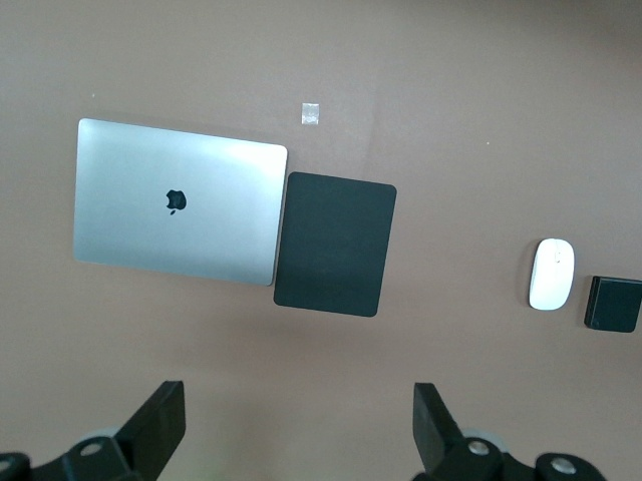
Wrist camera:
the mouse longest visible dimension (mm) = 111
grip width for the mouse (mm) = 59
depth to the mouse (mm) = 582
